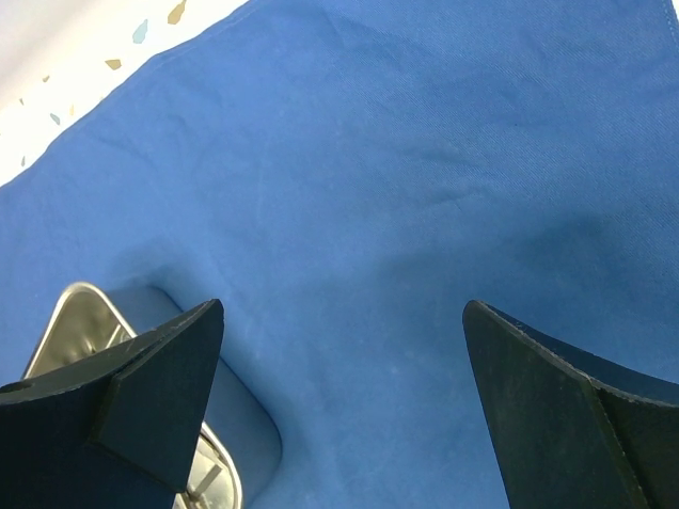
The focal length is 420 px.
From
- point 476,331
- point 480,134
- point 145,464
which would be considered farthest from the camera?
point 480,134

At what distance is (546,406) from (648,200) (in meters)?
0.098

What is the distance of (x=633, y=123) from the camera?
14.4 centimetres

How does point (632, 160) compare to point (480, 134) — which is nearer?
point (632, 160)

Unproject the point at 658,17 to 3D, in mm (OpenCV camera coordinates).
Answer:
(108, -80, 140)

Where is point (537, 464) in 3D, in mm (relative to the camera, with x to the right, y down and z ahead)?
(45, 47, 92)

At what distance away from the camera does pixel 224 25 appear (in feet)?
0.734

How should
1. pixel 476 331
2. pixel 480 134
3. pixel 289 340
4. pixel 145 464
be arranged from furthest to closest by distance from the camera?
1. pixel 289 340
2. pixel 480 134
3. pixel 476 331
4. pixel 145 464

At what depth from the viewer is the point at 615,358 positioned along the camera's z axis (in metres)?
0.151

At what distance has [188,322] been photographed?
0.120 metres

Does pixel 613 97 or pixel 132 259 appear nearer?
pixel 613 97

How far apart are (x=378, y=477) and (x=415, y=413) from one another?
4.0 centimetres

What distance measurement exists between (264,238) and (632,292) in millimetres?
163

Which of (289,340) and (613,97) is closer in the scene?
(613,97)

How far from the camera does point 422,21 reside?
6.95 inches

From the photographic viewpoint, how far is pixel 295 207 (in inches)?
8.27

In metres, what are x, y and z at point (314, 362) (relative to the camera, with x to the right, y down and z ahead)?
(-0.013, 0.054, 0.211)

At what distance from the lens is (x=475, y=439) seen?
0.177 metres

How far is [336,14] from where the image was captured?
194 mm

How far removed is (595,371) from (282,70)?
18.8 cm

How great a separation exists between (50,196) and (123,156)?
8.5 centimetres

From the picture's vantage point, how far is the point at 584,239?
6.04 inches

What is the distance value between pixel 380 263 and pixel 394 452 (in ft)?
0.294
